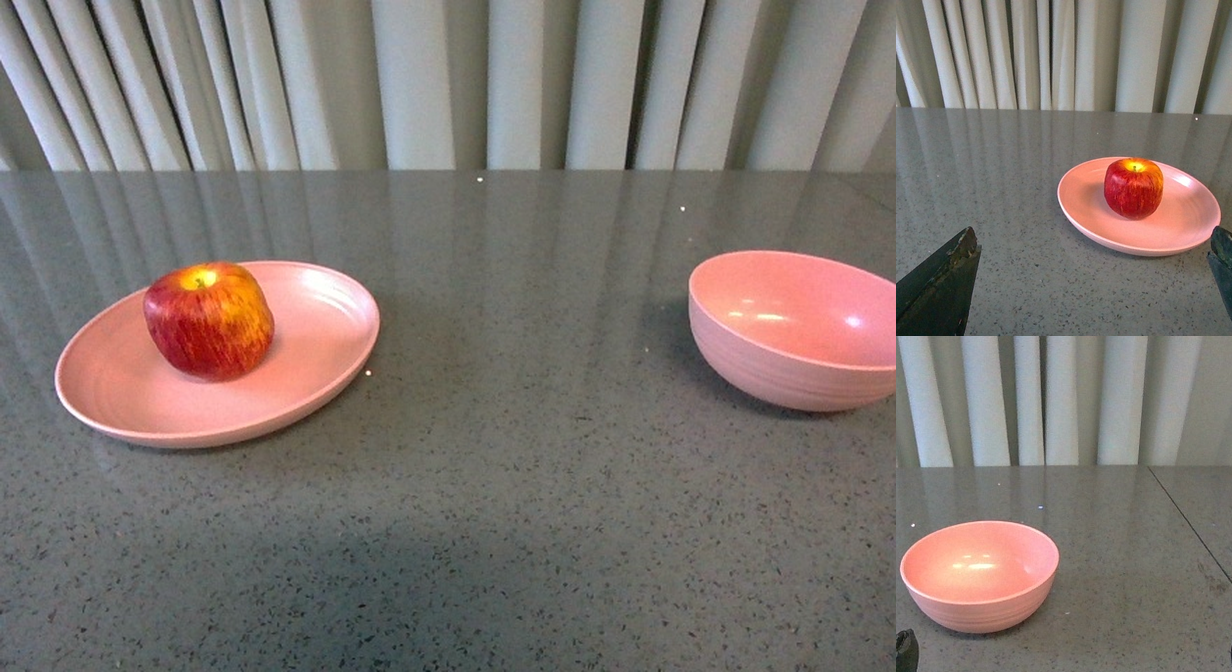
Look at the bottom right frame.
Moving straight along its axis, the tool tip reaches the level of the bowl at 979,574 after 25 cm.
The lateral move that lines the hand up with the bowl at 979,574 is 6 cm left.
